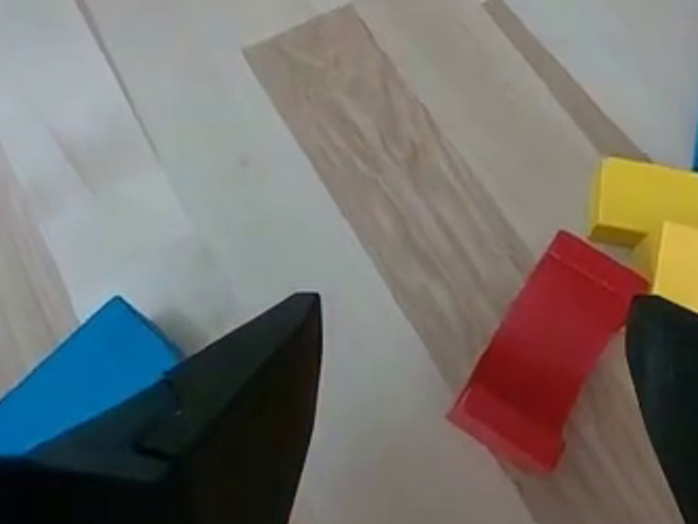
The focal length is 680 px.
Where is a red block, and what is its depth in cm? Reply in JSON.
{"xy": [543, 348], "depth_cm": 20.3}
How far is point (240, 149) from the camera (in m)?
0.23
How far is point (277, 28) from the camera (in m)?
0.26
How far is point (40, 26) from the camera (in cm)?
25.0
